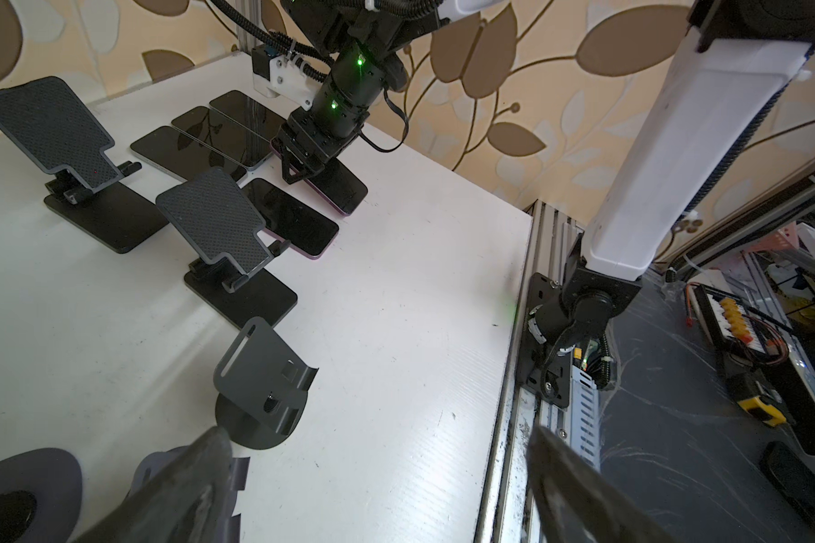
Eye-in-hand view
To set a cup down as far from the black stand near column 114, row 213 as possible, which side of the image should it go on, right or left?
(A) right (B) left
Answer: A
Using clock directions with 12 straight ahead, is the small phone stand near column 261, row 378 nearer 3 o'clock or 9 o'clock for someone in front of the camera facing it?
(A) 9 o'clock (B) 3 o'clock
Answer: B
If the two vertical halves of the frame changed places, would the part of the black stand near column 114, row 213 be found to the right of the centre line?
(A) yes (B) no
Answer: A
